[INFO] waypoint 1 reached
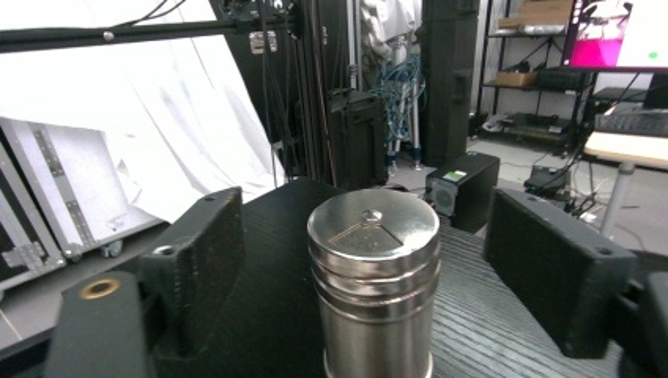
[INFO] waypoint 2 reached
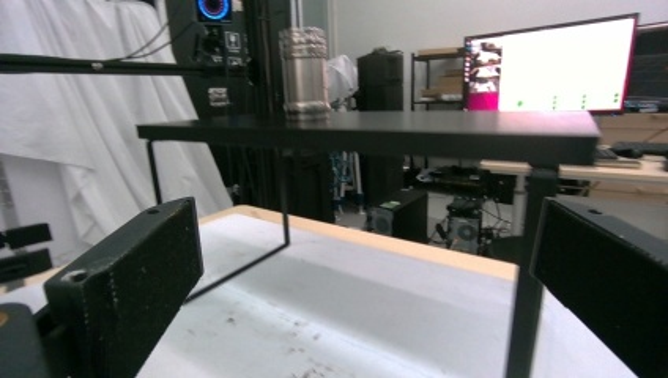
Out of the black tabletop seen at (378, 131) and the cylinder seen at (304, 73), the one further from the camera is the cylinder.
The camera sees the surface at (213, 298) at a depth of 0.43 m.
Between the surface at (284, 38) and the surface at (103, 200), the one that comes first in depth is the surface at (284, 38).
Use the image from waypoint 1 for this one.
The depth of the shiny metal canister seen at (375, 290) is 0.10 m.
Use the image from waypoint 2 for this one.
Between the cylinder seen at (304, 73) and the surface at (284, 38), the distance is 0.03 m.
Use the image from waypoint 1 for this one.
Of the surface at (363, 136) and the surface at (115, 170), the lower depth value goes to the surface at (115, 170).
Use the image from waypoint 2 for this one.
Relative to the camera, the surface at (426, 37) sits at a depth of 3.08 m.
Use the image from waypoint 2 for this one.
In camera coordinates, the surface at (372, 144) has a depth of 0.21 m.
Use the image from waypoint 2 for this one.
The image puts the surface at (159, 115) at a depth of 1.80 m.
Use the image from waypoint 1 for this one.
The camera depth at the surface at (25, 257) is 1.41 m.
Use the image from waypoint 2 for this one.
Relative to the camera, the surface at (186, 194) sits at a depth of 1.92 m.
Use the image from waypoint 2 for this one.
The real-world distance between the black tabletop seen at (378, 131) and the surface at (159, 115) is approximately 1.88 m.
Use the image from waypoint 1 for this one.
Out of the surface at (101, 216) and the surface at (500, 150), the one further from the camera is the surface at (500, 150).
